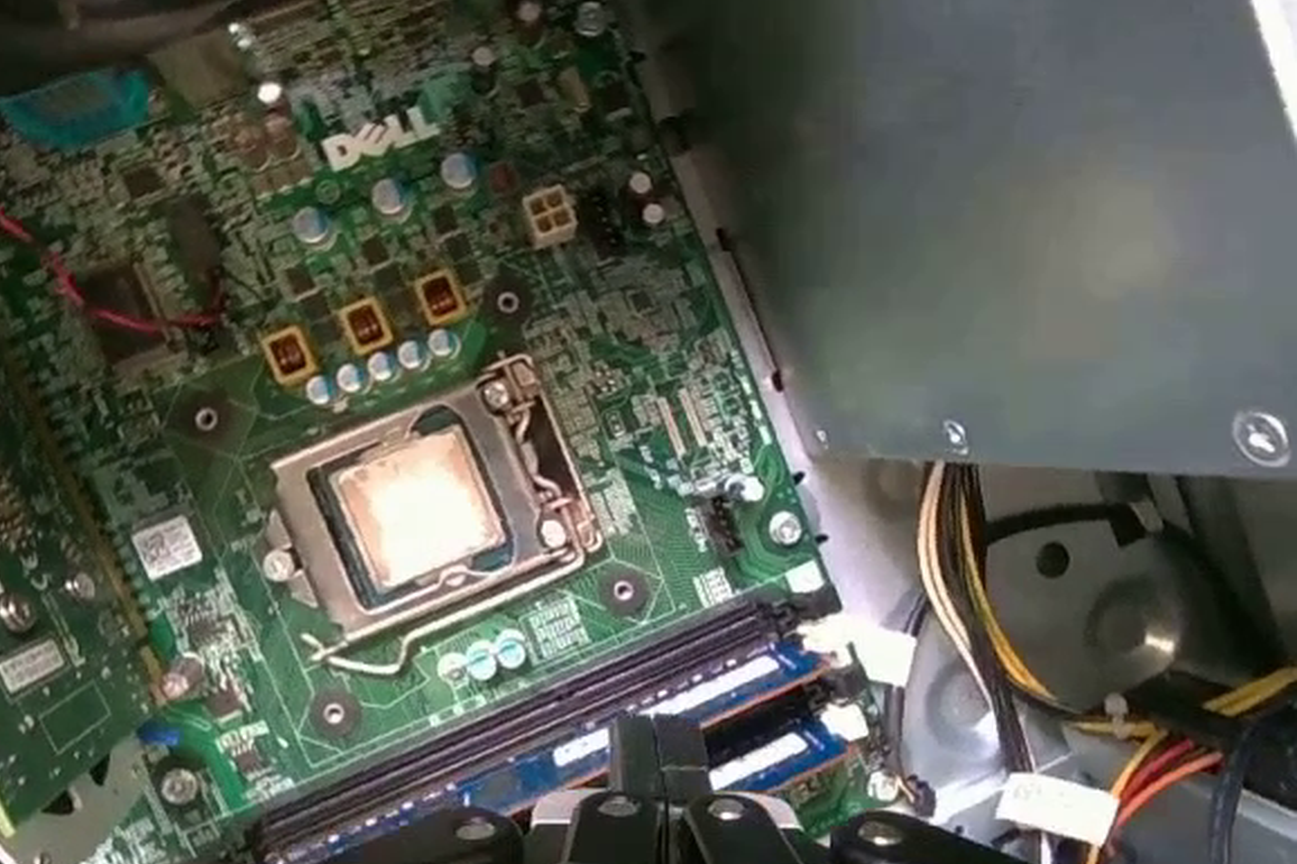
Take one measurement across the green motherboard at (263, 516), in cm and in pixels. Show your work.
Actual size ~ 16.3 cm
Edges: (103, 83), (357, 769)
Size in the image = sqrt((357 - 103)**2 + (769 - 83)**2) = 732 px
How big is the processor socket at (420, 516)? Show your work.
Actual size ~ 6.9 cm
Edges: (297, 571), (566, 453)
Size in the image = sqrt((566 - 297)**2 + (571 - 453)**2) = 294 px
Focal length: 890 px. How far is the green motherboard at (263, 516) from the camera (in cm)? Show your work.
Distance = focal length * actual size / size in the image = 890 * 16.3 / 732 = 19.8 cm
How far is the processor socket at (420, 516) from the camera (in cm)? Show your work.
Distance = focal length * actual size / size in the image = 890 * 6.9 / 294 = 20.9 cm
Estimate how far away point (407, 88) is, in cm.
20.8
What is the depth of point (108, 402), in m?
0.203
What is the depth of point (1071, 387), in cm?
12.3
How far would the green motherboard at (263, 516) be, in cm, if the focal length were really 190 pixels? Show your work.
Distance = focal length * actual size / size in the image = 190 * 16.3 / 732 = 4.2 cm
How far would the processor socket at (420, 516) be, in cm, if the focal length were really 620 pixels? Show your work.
Distance = focal length * actual size / size in the image = 620 * 6.9 / 294 = 14.6 cm
